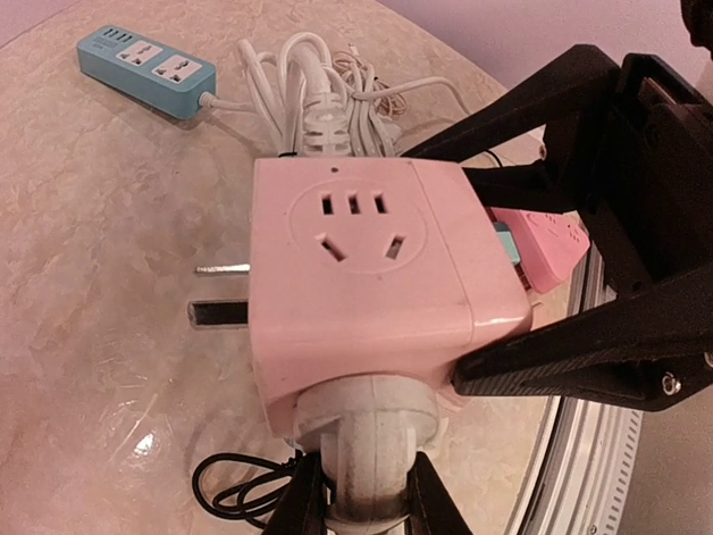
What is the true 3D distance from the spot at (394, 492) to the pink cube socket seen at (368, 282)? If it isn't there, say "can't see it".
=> Around 0.043m, point to point.
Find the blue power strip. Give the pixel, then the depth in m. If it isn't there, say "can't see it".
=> (147, 67), 0.293m
